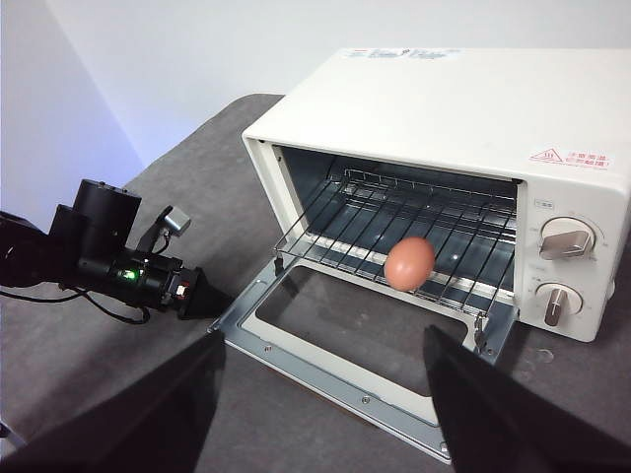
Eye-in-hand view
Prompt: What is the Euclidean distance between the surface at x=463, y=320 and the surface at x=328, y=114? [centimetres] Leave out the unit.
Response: 25.4

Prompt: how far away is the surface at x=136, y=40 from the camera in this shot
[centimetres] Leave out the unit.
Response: 103.8

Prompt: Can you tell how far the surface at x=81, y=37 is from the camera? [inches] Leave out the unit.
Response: 43.7

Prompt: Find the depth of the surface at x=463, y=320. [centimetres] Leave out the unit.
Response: 46.3

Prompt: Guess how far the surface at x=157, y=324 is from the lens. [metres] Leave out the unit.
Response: 0.576

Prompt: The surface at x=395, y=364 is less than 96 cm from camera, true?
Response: Yes.

